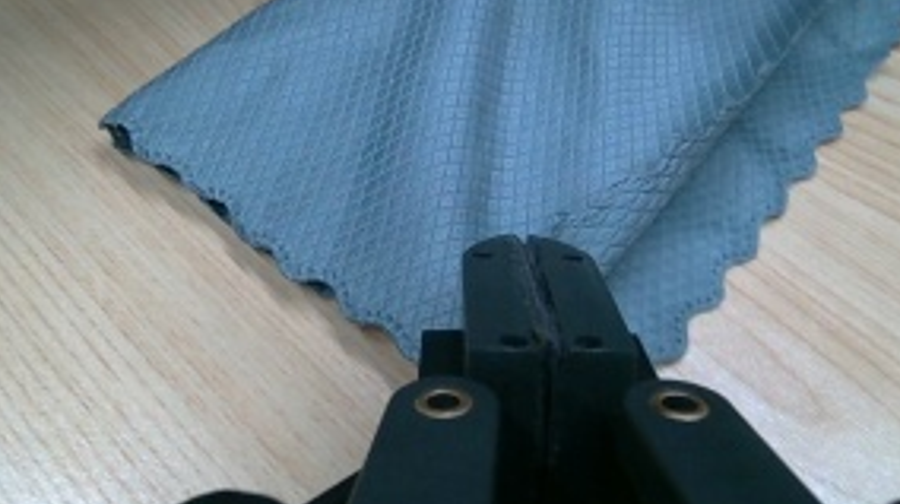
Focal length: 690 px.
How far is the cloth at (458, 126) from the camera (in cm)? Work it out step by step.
Real size ~ 15.5 cm
Opposite edges: (109, 126), (838, 126)
Size in pixels = 838 - 109 = 729 px
Distance = focal length * real size / size in pixels = 690 * 15.5 / 729 = 14.7 cm
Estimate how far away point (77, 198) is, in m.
0.138
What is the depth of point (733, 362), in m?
0.121
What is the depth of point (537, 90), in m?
0.149
